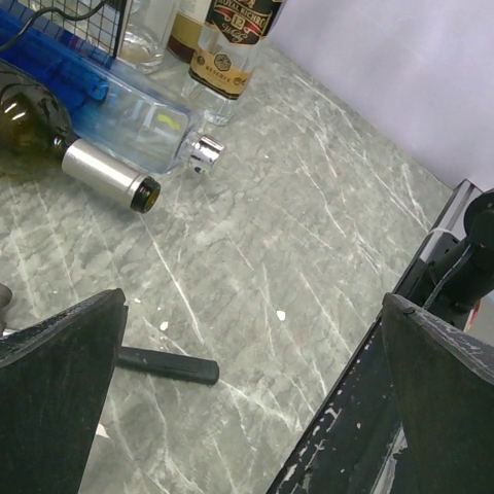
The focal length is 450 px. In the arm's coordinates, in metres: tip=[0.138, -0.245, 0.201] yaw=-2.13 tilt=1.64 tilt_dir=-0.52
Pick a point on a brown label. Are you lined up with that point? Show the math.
Brown label: pixel (243, 31)
Going straight down, the gripper lands at: (129, 466)
Error right in the image ≈ -0.002 m
Error up in the image ≈ 0.373 m
Image right, in the arm's axes = (cos(yaw), sin(yaw)) = (cos(-2.13), sin(-2.13)) = (-0.531, -0.848)
Image up, in the arm's axes = (-sin(yaw), cos(yaw)) = (0.848, -0.531)
Move = error right × image right + error up × image up = -0.002 × (-0.531, -0.848) + 0.373 × (0.848, -0.531) = (0.317, -0.196) m
New position = tip + move = (0.138, -0.245) + (0.317, -0.196) = (0.455, -0.441) m
Length of the move = √(0.317² + (-0.196)²) = 0.373 m
Lined up (within 0.02 m)? 0.373 ≥ 0.02, so no
